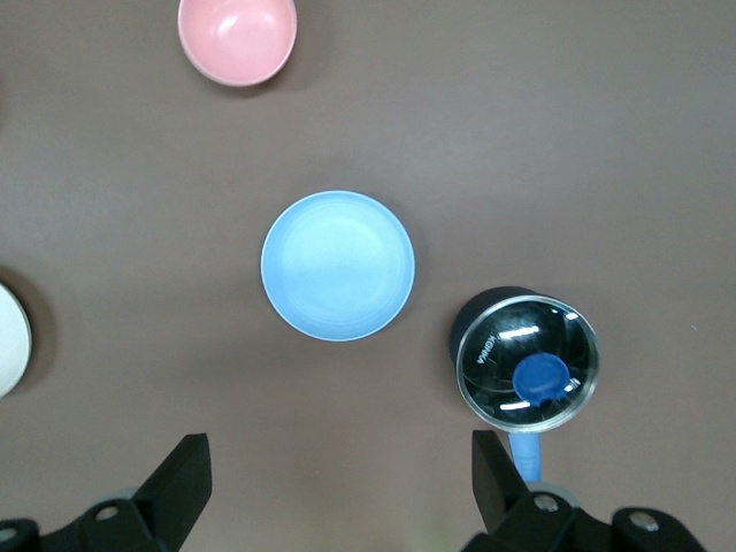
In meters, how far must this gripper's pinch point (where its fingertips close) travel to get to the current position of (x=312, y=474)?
0.529

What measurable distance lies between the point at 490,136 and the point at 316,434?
0.469 m

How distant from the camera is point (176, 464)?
0.127 m

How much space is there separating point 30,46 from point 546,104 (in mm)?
666

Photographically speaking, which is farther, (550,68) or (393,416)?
(393,416)

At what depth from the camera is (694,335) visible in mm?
603

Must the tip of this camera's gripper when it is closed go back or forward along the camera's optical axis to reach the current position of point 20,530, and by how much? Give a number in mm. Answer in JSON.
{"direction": "back", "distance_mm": 66}

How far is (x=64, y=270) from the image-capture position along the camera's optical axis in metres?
0.605

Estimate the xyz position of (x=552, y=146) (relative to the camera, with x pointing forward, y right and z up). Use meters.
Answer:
(0.570, 0.234, 0.169)

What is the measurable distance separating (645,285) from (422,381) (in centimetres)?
32.8

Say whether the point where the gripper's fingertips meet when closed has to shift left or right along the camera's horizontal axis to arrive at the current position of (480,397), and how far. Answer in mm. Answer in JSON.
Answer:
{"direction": "right", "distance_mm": 139}

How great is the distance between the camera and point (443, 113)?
56.8cm

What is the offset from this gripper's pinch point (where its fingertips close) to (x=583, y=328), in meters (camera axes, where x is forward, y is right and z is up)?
(0.338, 0.252, 0.003)

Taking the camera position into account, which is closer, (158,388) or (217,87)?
(217,87)

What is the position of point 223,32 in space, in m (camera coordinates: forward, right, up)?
(0.550, -0.183, 0.305)

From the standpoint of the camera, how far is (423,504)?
2.102ft

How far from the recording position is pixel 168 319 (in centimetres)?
61.3

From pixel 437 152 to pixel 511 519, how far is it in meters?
0.529

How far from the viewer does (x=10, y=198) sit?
1.947 feet

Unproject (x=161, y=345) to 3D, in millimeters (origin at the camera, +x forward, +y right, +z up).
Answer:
(617, -292, -95)

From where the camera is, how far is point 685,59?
0.547 meters

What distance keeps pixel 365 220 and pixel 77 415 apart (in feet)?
1.641

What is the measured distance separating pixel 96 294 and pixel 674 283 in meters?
0.788

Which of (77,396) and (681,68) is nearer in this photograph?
(681,68)

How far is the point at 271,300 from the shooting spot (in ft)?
1.922
